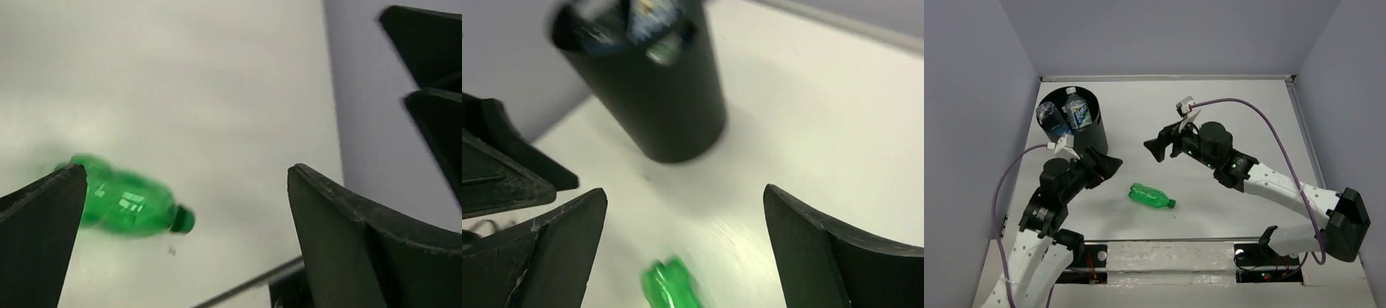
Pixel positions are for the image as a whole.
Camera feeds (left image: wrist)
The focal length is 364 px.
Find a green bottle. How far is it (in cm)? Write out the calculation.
Position in the image: (124, 200)
Opposite edges: (118, 234), (130, 171)
Span in pixels = √((130 − 118)² + (234 − 171)²) = 64 px
Real span ≈ 6.4 cm
Distance from the camera = focal length × real span ÷ span in pixels = 364 × 6.4 ÷ 64 = 36.4 cm
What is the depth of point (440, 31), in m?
0.235
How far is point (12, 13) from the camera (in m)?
0.328
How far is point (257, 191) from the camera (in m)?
0.569
